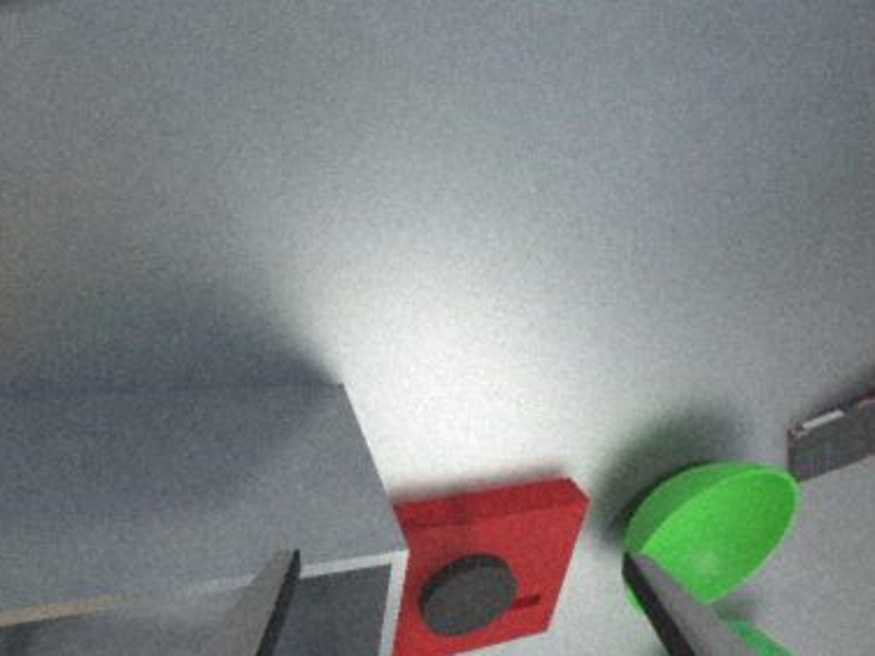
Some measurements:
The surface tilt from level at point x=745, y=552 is 63 deg.
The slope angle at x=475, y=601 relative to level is 0 deg.
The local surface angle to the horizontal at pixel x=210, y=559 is 90 deg.
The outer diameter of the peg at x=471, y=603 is 5.1 centimetres.
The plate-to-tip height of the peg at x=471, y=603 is 0.9 centimetres.
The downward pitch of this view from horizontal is 58 deg.
